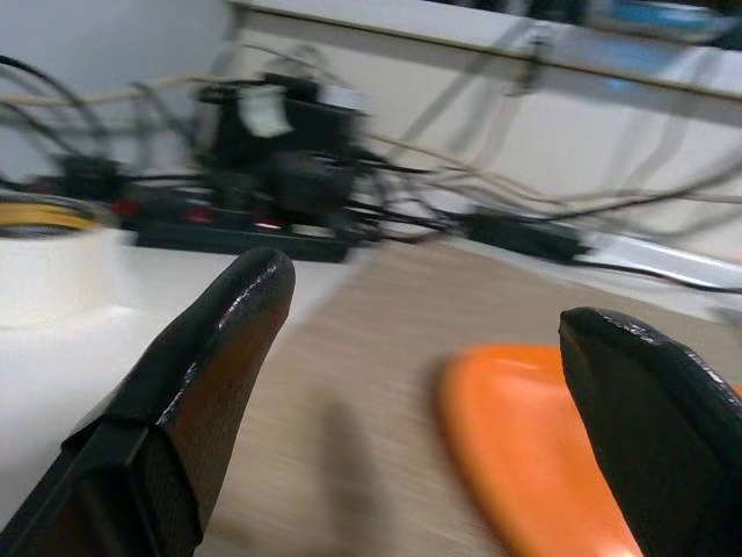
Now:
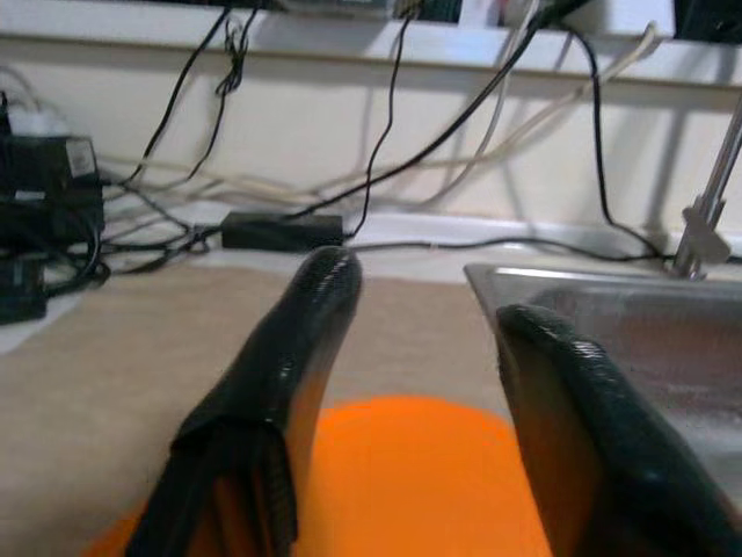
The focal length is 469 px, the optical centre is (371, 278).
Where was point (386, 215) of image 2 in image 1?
[626, 239]
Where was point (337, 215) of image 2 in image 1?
[576, 228]
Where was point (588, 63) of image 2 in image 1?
out of view
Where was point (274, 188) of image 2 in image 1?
[518, 191]
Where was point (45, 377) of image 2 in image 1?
[372, 309]
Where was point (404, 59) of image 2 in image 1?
[699, 87]
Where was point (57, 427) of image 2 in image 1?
[402, 351]
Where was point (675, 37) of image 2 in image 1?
out of view
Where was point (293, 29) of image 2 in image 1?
[589, 45]
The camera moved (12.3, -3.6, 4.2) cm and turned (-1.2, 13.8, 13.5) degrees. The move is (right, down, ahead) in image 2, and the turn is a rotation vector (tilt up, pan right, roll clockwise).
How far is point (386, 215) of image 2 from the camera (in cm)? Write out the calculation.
Same point in image 1: (626, 239)
Lens distortion: small
With the camera's turn undone = (626, 239) rotated by (1.2, -13.8, -13.5) degrees = (480, 192)
Shift in x = 480 - 386 = 94 px
Pixels from centre = 480 - 371 = 109 px
Depth = (focal length * move right - pixels from centre * move ahead) / shift = (469 * 12.3 - 109 * 4.2) / 94 = (5768.7 - 457.8) / 94 = 5310.9 / 94 = 56.5 cm
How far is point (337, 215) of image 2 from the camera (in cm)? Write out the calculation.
Same point in image 1: (576, 228)
Lens distortion: small
With the camera's turn undone = (576, 228) rotated by (1.2, -13.8, -13.5) degrees = (437, 191)
Shift in x = 437 - 337 = 100 px
Pixels from centre = 437 - 371 = 66 px
Depth = (focal length * move right - pixels from centre * move ahead) / shift = (469 * 12.3 - 66 * 4.2) / 100 = (5768.7 - 277.2) / 100 = 5491.5 / 100 = 54.9 cm
